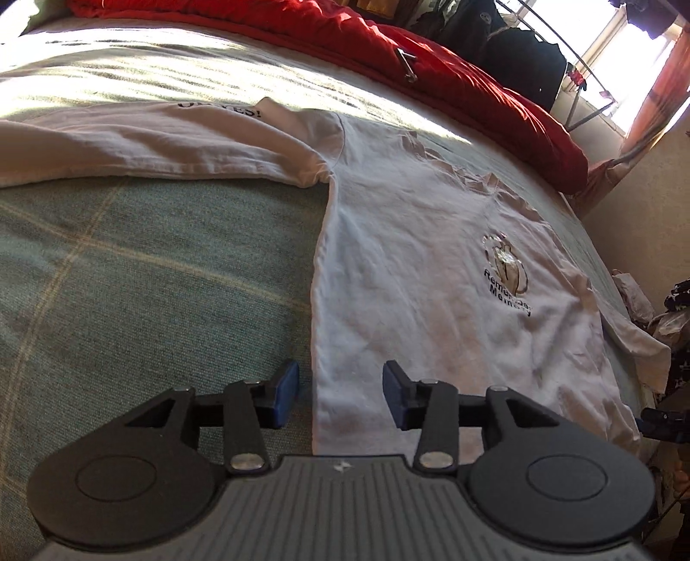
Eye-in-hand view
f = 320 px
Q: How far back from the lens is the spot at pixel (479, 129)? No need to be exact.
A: The spot at pixel (479, 129) sits about 74 cm away.
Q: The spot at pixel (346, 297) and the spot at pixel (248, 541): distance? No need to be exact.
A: About 17 cm.
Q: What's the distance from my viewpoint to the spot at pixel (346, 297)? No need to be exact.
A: About 21 cm from the camera.
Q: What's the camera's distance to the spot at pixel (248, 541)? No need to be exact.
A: About 4 cm from the camera.
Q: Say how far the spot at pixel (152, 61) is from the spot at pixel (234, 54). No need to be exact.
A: About 16 cm, straight-line.
